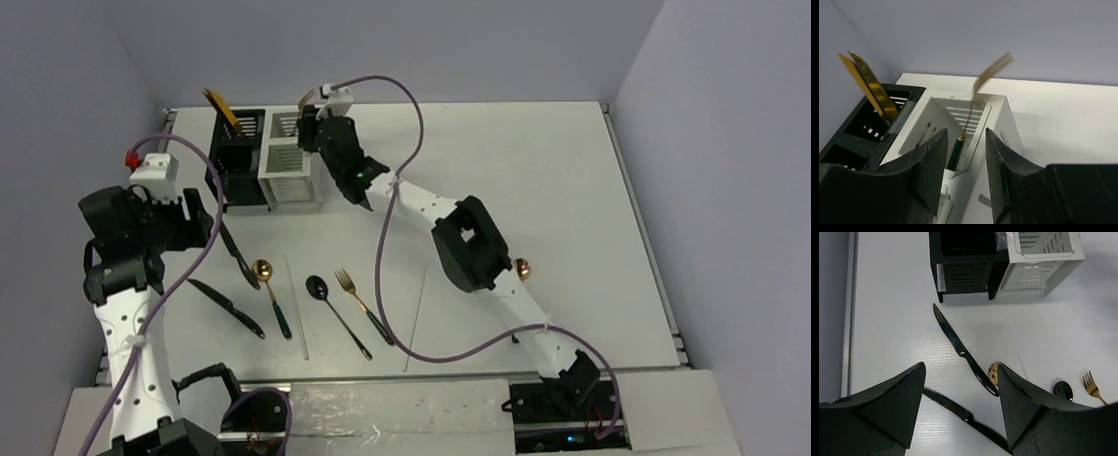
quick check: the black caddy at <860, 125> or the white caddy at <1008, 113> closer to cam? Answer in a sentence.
Looking at the black caddy at <860, 125> and the white caddy at <1008, 113>, what sits nearer the lens is the white caddy.
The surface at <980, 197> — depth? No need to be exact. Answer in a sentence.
The range from the camera to the surface at <980, 197> is 6 in.
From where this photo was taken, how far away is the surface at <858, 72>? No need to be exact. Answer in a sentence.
The camera is separated from the surface at <858, 72> by 10 in.
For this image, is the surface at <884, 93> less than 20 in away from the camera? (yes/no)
Yes.
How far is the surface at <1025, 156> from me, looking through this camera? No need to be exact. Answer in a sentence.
The estimated depth of the surface at <1025, 156> from the camera is 11 in.
